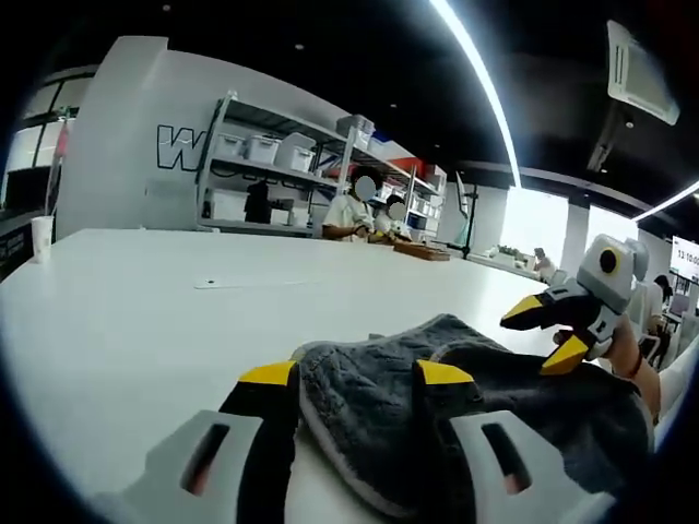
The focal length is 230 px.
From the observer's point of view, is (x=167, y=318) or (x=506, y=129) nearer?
(x=167, y=318)

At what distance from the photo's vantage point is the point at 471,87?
1.990m

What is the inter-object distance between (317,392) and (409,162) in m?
4.837

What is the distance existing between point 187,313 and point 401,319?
294 millimetres

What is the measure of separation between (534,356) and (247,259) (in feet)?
1.852

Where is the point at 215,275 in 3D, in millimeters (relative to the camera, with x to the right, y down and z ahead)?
(-243, 25, 355)

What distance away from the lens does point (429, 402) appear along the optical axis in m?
0.069

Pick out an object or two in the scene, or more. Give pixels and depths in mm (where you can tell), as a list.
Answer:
- white table (165,317): 187 mm
- paper cup (43,235)
- dark grey quilted towel (524,404): 99 mm

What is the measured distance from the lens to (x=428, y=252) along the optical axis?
1233 mm

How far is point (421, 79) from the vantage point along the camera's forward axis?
2103 mm

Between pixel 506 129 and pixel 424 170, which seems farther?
pixel 424 170

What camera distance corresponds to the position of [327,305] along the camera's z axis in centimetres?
34.2

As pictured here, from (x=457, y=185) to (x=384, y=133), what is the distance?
2589 mm

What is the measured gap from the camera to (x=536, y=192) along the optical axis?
4.193 metres

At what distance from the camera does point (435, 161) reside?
15.345 feet

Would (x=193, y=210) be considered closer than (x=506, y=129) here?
Yes

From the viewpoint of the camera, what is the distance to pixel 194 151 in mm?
1785

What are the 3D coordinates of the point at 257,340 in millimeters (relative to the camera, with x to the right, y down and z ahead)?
(-97, 79, 208)
